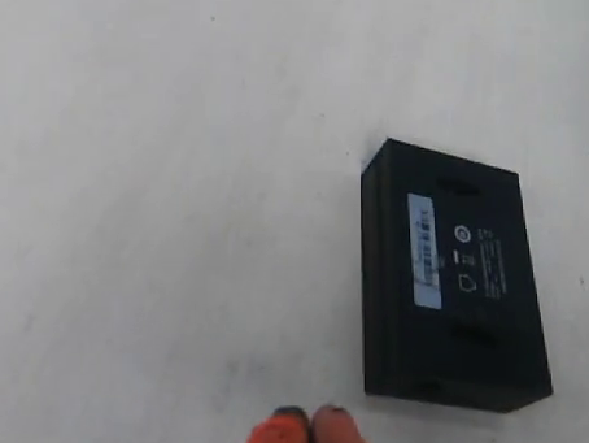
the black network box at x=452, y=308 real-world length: 8.5 cm
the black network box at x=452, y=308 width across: 5.5 cm
